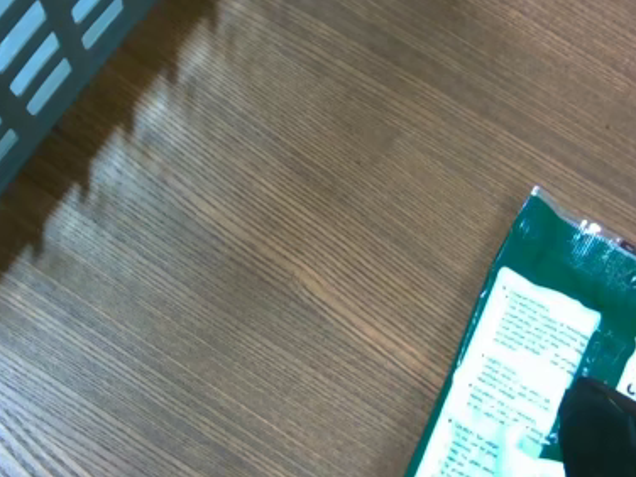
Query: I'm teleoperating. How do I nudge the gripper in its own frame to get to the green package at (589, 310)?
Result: 5.9 inches to the right, 3.3 inches down, 5.8 inches forward
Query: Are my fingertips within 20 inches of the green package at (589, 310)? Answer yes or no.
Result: yes
